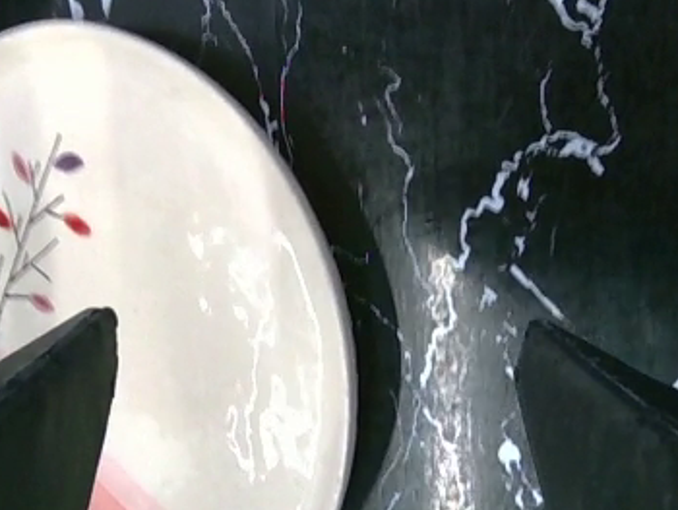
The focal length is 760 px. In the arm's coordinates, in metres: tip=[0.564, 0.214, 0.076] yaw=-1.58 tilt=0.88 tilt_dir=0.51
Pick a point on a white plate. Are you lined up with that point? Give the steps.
White plate: pixel (72, 148)
Where the gripper would land, going straight down: (429, 280)
Offset right in the picture ≈ -0.120 m
Offset up in the picture ≈ 0.034 m
Picture right, in the arm's axes = (cos(yaw), sin(yaw)) = (cos(-1.58), sin(-1.58)) = (-0.009, -1.000)
Picture up, in the arm's axes = (-sin(yaw), cos(yaw)) = (1.000, -0.009)
Move = offset right * picture right + offset up * picture up = -0.120 * (-0.009, -1.000) + 0.034 * (1.000, -0.009) = (0.035, 0.120) m
New position = tip + move = (0.564, 0.214) + (0.035, 0.120) = (0.599, 0.334) m
Length of the move = sqrt(0.035^2 + 0.120^2) = 0.125 m
Lined up (within 0.02 m)? 0.125 >= 0.02, so no
